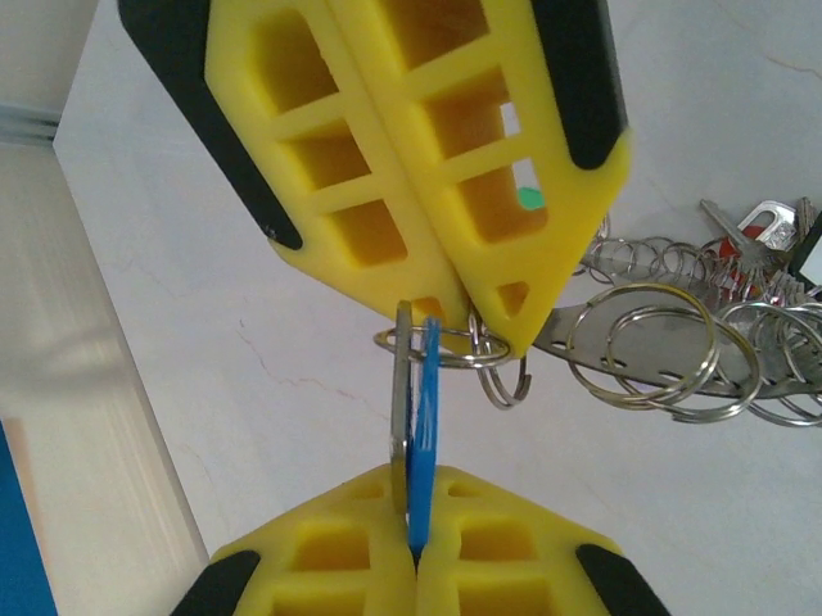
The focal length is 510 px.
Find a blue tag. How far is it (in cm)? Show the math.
Position in the image: (424, 442)
Edge pixels: (413, 556), (435, 318)
Apparent size = √((435 − 413)² + (556 − 318)²) = 239 px
Physical size ≈ 3.1 cm
Distance from the camera = focal length × physical size ÷ apparent size = 510 × 3.1 ÷ 239 = 6.6 cm
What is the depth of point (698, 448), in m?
0.231
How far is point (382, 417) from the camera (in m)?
0.354
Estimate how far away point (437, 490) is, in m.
0.079
